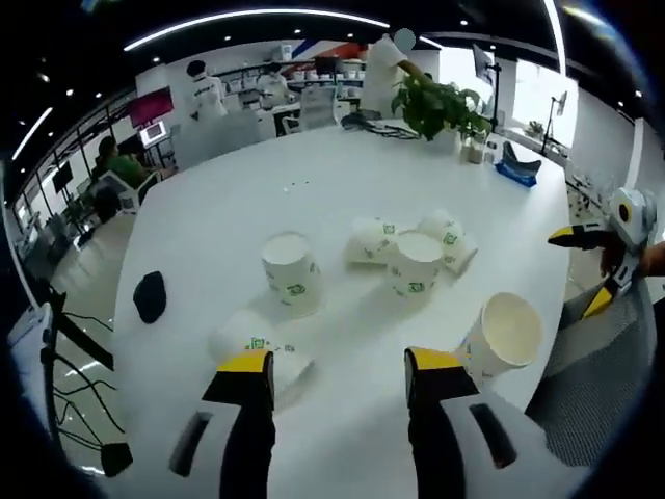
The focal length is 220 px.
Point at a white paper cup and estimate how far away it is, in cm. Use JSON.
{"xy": [417, 255], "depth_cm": 20.6}
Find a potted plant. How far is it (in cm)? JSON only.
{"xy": [440, 111], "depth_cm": 57.9}
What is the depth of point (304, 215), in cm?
41.5
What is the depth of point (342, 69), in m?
3.10
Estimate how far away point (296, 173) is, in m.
0.58
